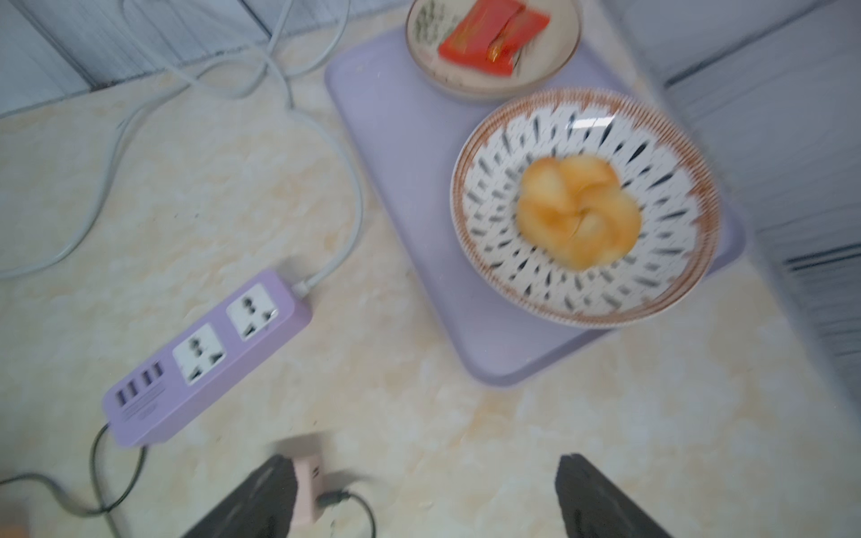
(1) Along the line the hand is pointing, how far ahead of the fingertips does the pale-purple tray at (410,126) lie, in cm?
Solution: 28 cm
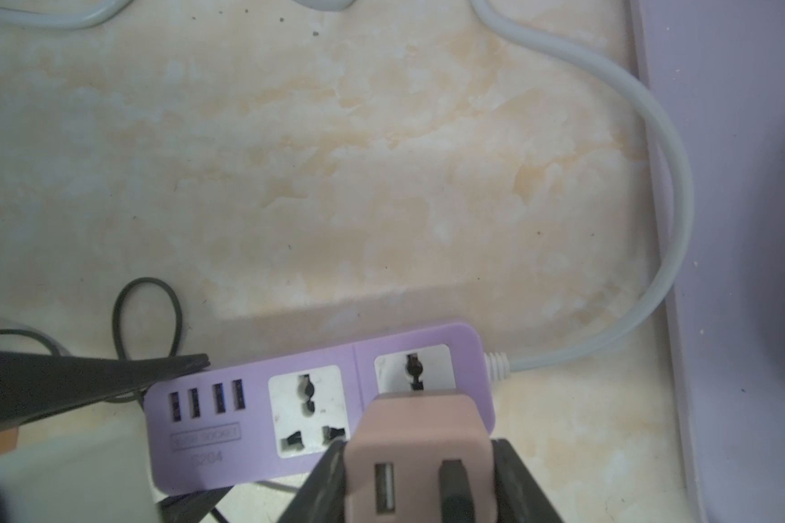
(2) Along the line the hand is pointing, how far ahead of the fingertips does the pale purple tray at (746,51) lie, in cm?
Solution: 12 cm
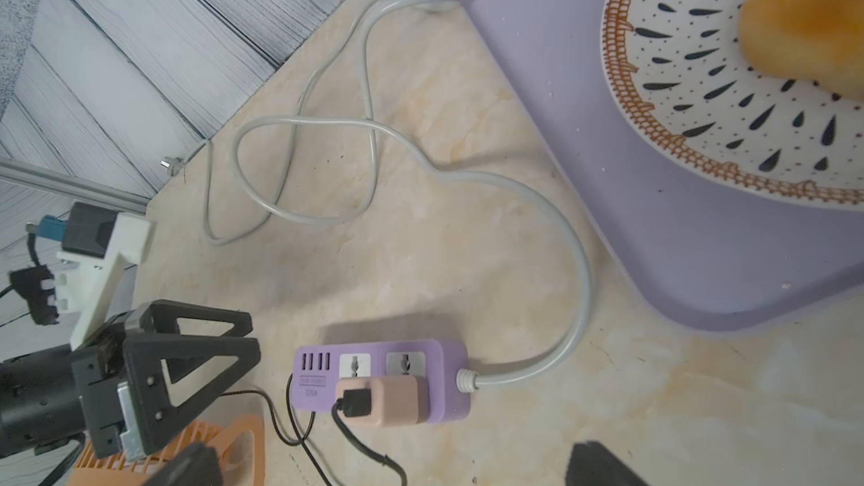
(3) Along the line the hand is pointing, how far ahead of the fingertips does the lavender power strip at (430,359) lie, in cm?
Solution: 12 cm
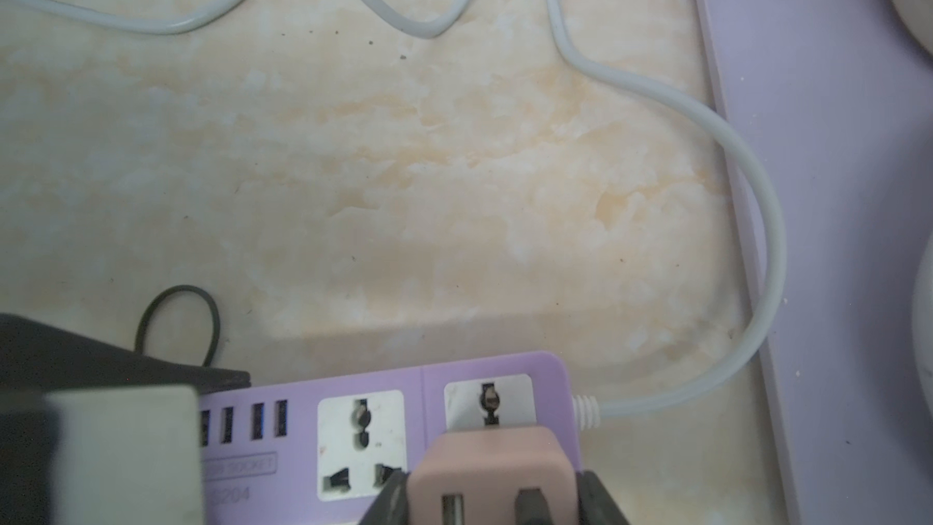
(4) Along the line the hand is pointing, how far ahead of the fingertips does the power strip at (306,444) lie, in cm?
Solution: 2 cm
